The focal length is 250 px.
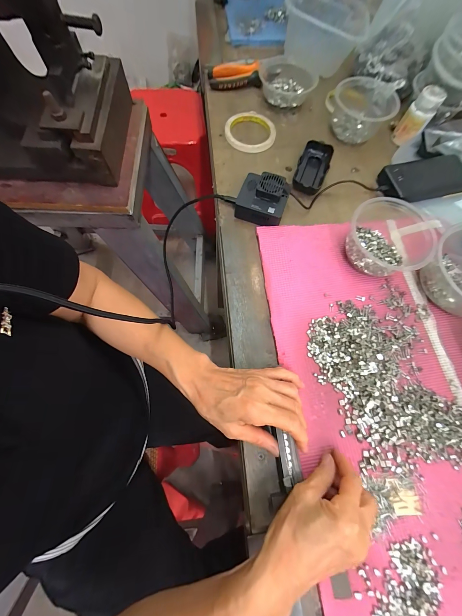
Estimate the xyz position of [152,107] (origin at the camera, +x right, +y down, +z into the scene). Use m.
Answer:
(-0.265, -0.681, 0.833)

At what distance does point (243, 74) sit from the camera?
50.2 cm

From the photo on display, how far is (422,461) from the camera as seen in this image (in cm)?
29.8

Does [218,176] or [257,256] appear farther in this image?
[218,176]

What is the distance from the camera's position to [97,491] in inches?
12.71

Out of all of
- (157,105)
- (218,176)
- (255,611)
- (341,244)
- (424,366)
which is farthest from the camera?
(157,105)

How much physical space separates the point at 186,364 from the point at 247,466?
146 millimetres

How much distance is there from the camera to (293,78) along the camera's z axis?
0.52m

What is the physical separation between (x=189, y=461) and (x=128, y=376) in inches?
26.42

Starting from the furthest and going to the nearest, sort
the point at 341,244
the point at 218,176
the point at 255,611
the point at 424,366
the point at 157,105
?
the point at 157,105
the point at 218,176
the point at 341,244
the point at 424,366
the point at 255,611

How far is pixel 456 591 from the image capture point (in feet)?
0.86

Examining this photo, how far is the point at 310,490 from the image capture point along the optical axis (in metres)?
0.24

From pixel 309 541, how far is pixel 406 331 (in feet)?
0.94

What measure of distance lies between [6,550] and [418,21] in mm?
941

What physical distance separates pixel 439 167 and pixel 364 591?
62.3 cm

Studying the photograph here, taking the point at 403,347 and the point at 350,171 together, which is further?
the point at 350,171

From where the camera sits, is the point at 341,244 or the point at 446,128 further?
the point at 446,128

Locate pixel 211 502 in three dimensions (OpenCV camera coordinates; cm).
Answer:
(-6.6, 66.1, 83.7)

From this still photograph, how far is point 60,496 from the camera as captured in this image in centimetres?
25.5

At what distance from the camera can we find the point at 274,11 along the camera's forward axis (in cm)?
56.3

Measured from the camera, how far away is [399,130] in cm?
47.1

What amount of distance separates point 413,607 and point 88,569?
1.407 feet

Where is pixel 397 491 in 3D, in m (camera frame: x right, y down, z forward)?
(0.195, 0.216, 0.288)
